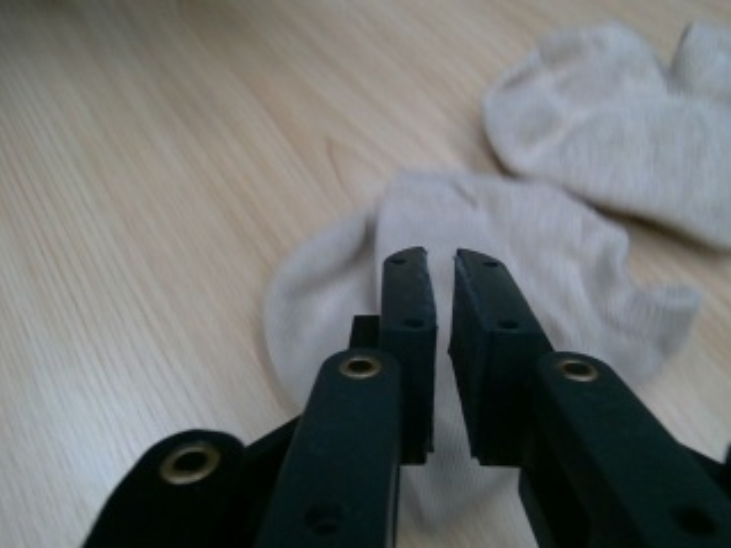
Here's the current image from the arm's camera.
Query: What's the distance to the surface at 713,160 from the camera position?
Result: 0.150m
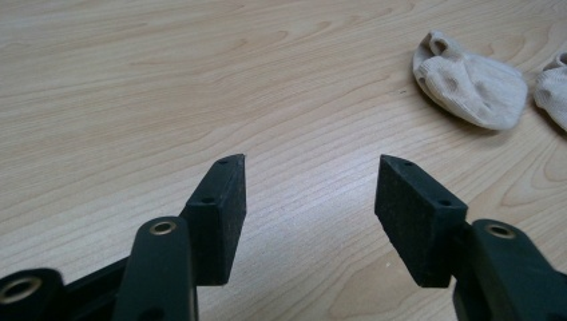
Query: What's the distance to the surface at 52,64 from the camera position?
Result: 0.227m
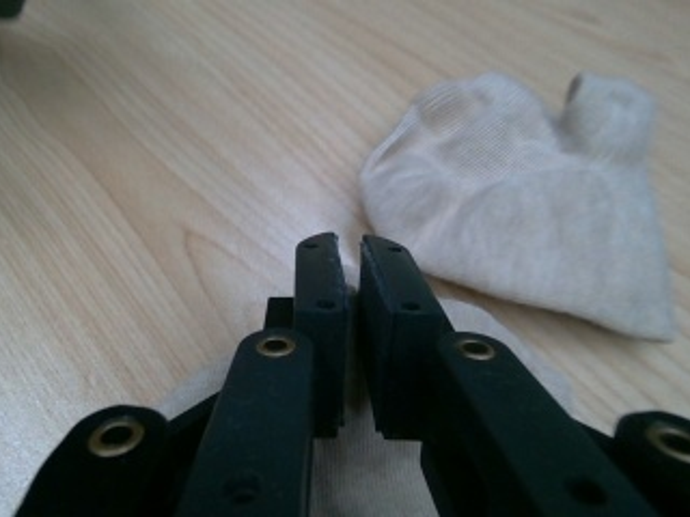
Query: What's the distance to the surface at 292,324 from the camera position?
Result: 0.084m
